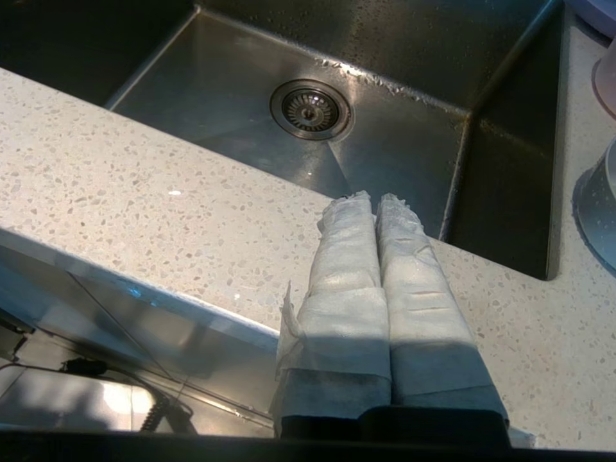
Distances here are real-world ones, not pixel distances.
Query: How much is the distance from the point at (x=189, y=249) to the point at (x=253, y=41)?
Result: ~53.4 centimeters.
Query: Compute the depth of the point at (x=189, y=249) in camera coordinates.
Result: ~24.9 centimeters.
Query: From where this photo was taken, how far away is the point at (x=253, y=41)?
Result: ~67.7 centimeters.
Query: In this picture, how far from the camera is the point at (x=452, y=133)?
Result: ~64.8 centimeters.
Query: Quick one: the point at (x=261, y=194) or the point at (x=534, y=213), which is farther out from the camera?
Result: The point at (x=534, y=213).
